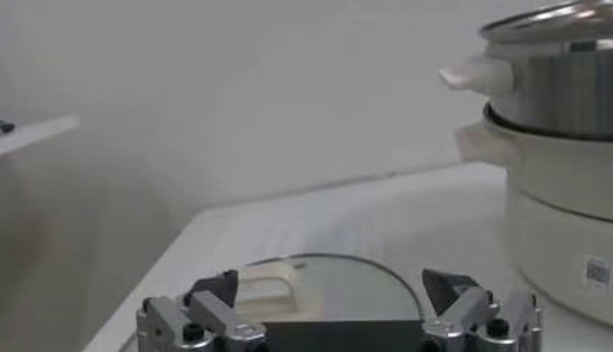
Give me the depth of the cover at (340,275).
479 millimeters
When you look at this picture and think about how far things are from the camera, which would you say is nearer, pixel (482,239) or pixel (197,268)?
pixel (482,239)
How far is pixel (233,176) from the cover at (340,275)?
352 millimeters
I'd like to know how much farther pixel (180,178) is than pixel (524,148) from where the camera is.
450 millimeters
Does pixel (381,143) fall at a range of less than 400 millimeters from the camera? True or false?
false
